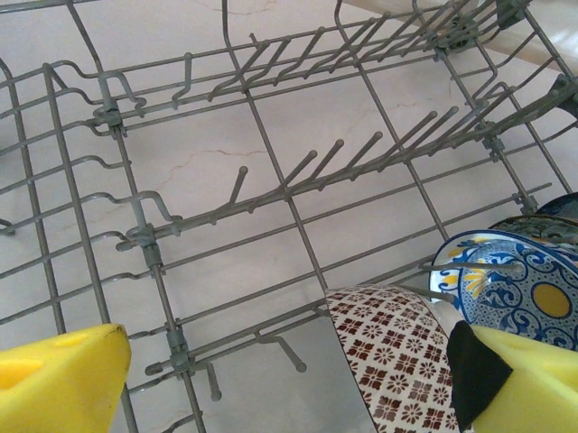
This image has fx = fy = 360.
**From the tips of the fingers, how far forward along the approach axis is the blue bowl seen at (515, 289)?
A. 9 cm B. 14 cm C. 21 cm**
B. 14 cm

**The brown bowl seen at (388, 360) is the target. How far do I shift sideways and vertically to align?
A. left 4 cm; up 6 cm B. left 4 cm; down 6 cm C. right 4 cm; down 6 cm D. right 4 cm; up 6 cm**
C. right 4 cm; down 6 cm

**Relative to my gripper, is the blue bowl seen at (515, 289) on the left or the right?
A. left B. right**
B. right

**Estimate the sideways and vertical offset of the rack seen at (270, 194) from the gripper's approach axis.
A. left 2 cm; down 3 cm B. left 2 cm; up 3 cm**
A. left 2 cm; down 3 cm

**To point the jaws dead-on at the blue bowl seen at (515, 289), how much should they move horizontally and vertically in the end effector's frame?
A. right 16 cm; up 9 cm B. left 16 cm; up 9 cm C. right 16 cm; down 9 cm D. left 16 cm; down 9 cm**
C. right 16 cm; down 9 cm

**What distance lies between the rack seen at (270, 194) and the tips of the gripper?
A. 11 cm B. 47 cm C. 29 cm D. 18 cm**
D. 18 cm

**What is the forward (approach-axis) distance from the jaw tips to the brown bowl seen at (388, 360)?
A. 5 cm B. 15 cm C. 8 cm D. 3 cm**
A. 5 cm

